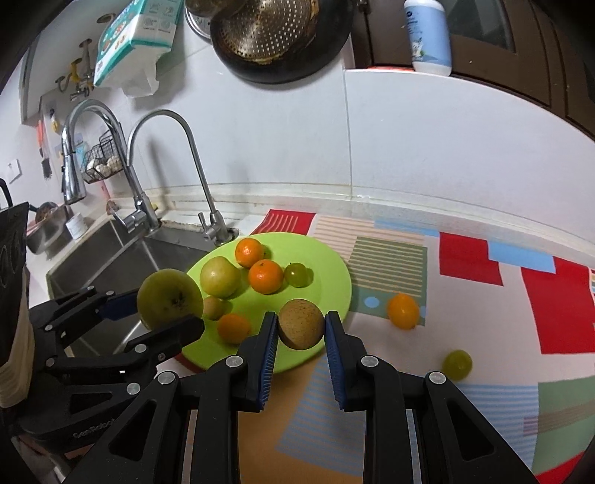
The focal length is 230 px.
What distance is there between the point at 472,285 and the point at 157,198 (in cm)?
76.2

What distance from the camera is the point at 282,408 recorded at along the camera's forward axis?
0.165 m

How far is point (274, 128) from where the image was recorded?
335 millimetres

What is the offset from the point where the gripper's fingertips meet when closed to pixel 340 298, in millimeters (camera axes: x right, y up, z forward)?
(40, -8, 105)

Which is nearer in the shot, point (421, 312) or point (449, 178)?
point (421, 312)

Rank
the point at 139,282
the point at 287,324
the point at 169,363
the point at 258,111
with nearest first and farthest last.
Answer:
the point at 287,324 → the point at 169,363 → the point at 258,111 → the point at 139,282

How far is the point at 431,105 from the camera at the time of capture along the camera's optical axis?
0.219 metres

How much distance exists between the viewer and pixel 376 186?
0.334 meters

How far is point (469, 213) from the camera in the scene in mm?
283

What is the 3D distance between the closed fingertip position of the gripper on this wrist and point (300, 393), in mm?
96

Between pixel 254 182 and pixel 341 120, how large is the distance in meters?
0.209

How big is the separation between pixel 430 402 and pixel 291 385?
0.155 metres

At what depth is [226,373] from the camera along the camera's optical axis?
0.232 feet

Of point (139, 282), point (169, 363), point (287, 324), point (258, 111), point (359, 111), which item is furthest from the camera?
point (139, 282)

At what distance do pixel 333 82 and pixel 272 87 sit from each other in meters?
0.098

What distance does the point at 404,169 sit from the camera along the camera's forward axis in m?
0.297

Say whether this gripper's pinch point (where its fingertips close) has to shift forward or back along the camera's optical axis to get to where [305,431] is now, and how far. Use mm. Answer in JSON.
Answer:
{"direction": "forward", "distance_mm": 18}

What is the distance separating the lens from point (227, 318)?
0.211 m

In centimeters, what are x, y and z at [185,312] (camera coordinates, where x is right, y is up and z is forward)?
(-7.5, -3.7, 13.2)

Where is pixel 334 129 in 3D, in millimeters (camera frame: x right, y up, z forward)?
(50, 189, 301)

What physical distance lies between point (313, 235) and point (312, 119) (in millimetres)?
182

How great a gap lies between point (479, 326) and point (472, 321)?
1.1 centimetres

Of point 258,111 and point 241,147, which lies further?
point 241,147

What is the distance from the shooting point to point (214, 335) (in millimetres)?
224

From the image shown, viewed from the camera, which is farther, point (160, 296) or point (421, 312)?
point (421, 312)

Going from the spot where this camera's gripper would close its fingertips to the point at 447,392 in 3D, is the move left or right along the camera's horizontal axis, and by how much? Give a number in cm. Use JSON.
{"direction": "right", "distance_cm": 4.8}

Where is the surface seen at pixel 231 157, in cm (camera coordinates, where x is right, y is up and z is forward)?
(-13.5, 19.3, 40.5)
